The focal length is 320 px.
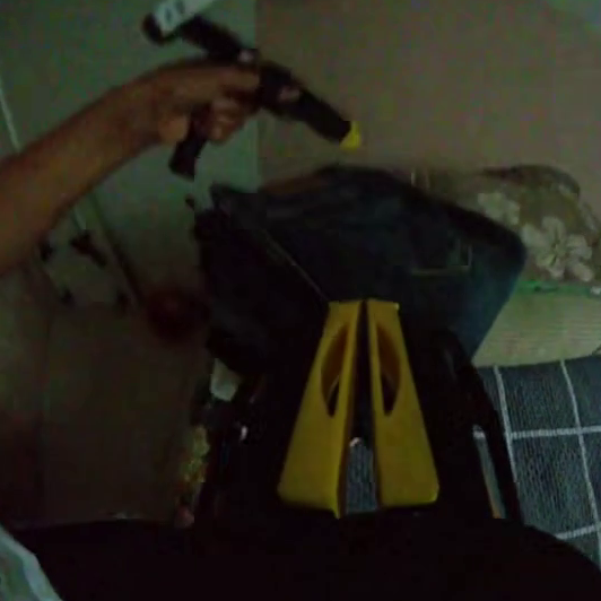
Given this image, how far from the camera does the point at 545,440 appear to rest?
25.51 inches

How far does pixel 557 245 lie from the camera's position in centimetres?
71.3

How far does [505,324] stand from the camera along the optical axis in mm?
686

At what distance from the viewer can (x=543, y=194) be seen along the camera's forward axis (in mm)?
802

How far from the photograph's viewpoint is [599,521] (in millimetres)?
451

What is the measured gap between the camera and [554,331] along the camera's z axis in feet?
2.192

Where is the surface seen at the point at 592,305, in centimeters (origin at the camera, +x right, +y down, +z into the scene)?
(83.1, 0.8, 65.8)

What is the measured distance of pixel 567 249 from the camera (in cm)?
70.3

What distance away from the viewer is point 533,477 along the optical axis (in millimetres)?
597

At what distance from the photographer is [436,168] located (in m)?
0.988
